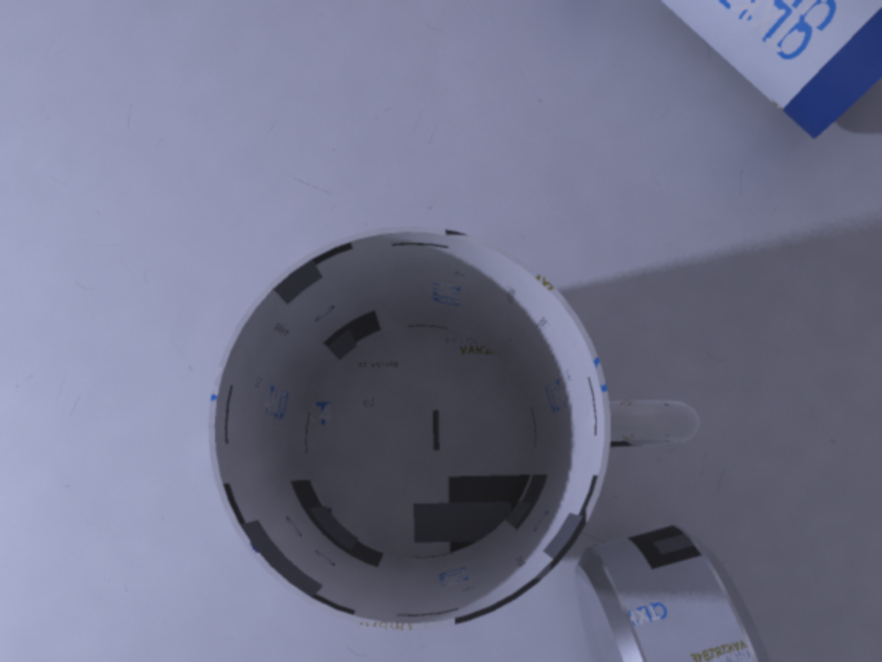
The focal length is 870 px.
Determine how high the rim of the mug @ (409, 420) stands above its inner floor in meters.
0.108
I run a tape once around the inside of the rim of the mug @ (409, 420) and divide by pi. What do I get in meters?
0.087
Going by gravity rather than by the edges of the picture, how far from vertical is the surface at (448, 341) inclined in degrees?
90
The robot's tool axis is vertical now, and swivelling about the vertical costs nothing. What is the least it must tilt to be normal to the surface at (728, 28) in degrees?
83
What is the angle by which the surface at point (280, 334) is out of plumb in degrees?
2
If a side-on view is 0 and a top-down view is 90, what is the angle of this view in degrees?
81
